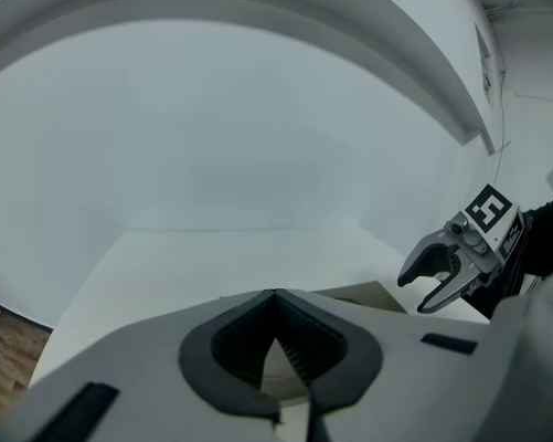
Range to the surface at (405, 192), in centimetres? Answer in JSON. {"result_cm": 65.6}
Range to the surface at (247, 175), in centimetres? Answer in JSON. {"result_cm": 42.4}
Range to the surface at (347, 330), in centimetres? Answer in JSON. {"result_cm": 5.7}
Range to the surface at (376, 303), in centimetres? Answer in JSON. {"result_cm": 20.2}
